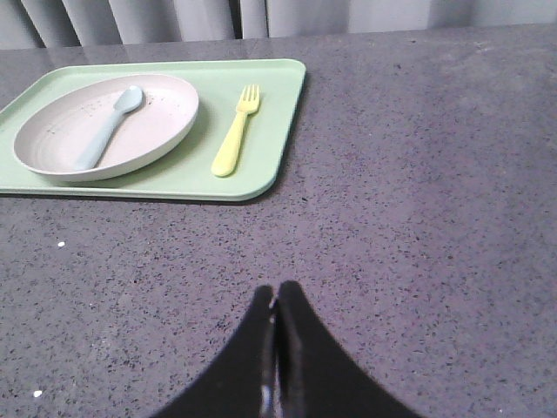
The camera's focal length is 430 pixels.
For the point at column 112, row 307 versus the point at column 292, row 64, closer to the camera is the point at column 112, row 307.
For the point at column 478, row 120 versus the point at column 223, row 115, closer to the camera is the point at column 478, row 120.
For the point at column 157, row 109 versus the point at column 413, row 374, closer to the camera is the point at column 413, row 374.
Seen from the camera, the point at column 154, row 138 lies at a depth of 465 millimeters.
